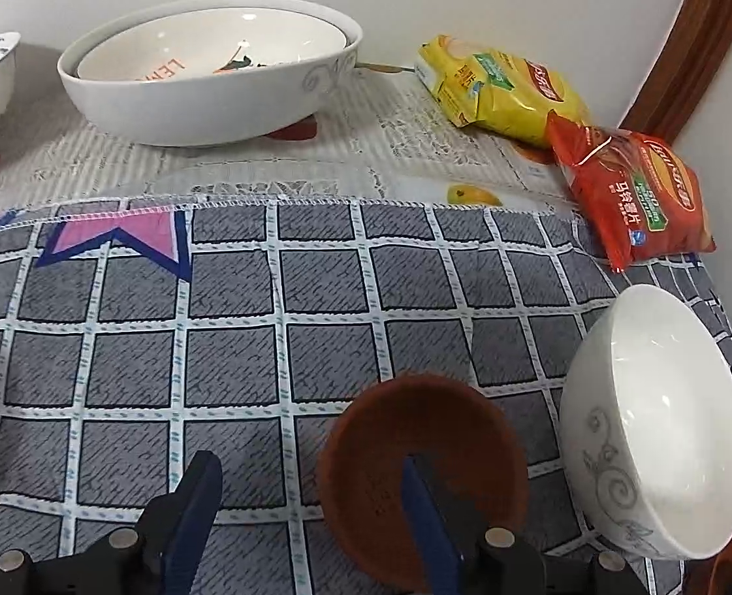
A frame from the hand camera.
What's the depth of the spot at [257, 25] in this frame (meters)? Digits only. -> 0.267
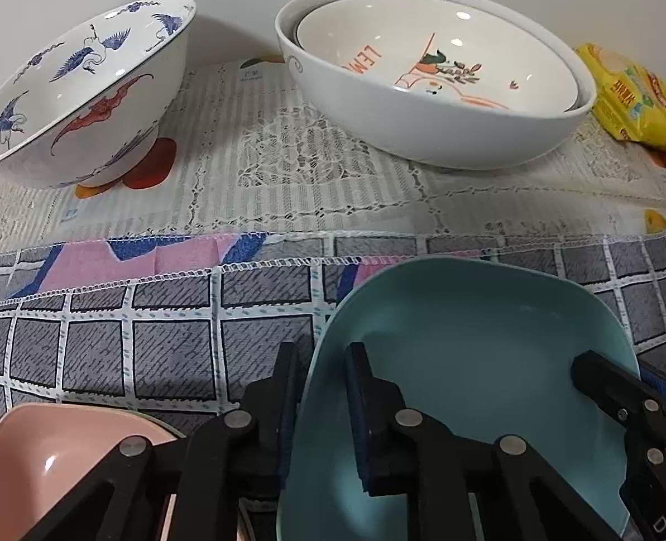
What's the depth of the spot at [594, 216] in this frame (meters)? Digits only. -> 0.164
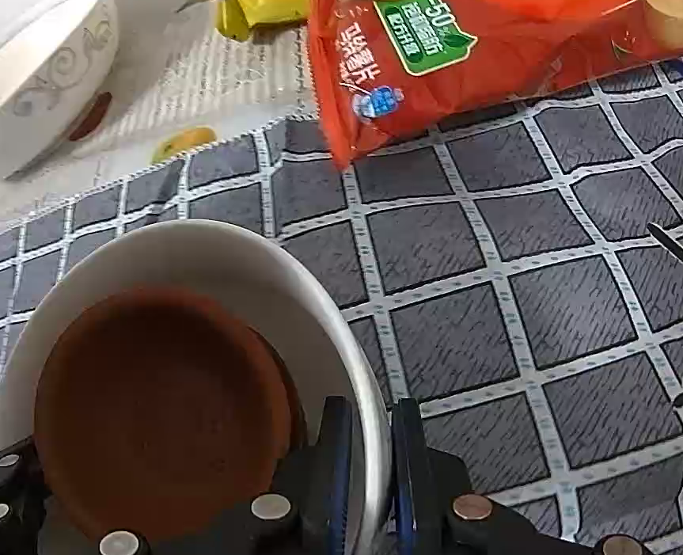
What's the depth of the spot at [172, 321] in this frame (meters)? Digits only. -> 0.122
